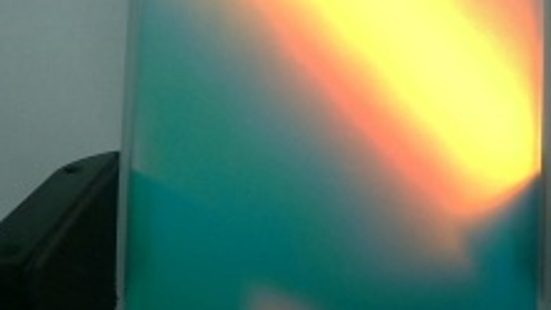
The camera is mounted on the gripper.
depth order the case seen at (331,110) vs pixel (93,45) - farther = Pixel (93,45)
pixel (465,125) z distance from camera = 3.3 inches
spatial distance the case seen at (331,110) to pixel (492,209) = 1.1 inches
pixel (50,224) z distance from camera = 2.7 inches
